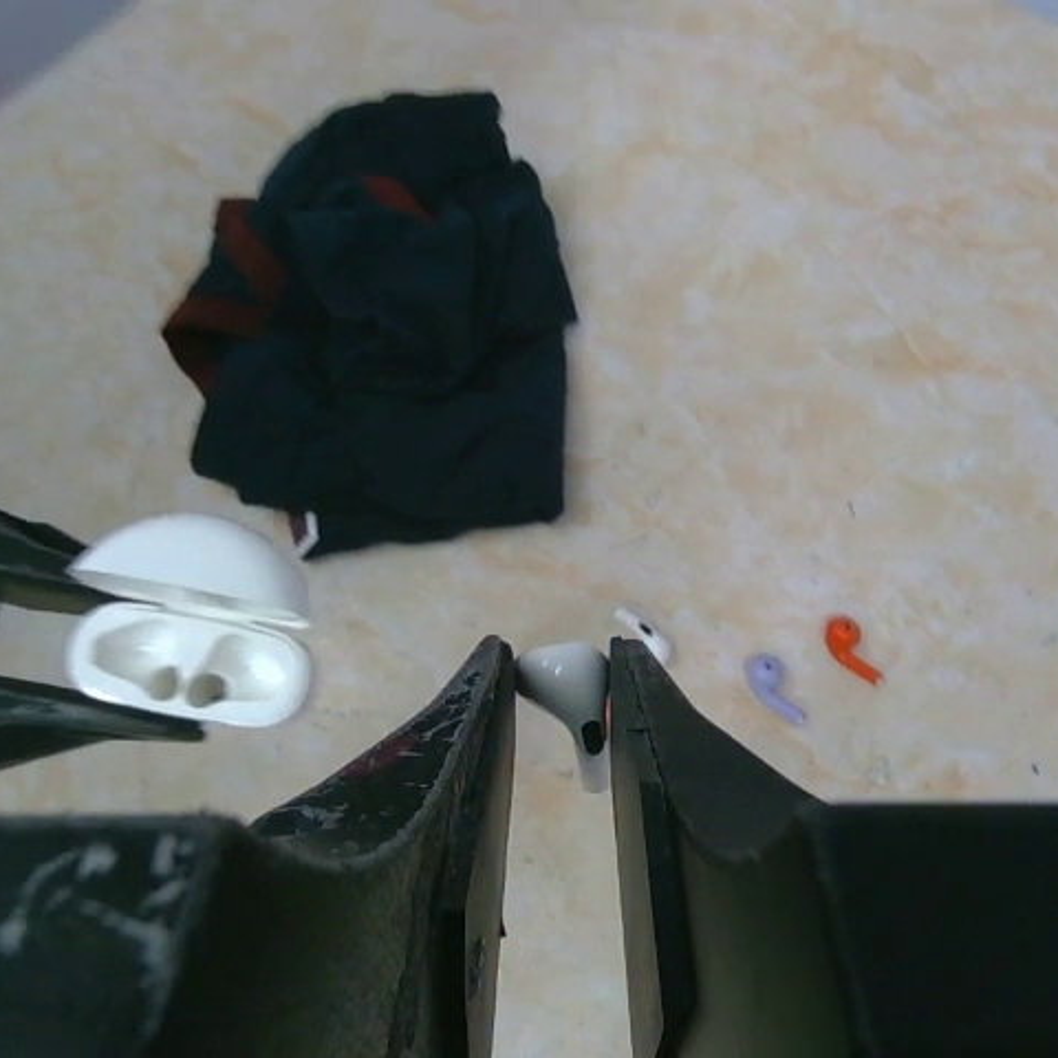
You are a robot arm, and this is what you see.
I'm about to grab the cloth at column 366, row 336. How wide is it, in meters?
0.208 meters
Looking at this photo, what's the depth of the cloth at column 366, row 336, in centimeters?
38.3 centimeters
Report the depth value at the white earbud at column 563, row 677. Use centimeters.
14.3 centimeters
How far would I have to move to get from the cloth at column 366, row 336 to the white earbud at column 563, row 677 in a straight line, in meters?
0.281 meters
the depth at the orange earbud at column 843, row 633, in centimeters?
36.6 centimeters
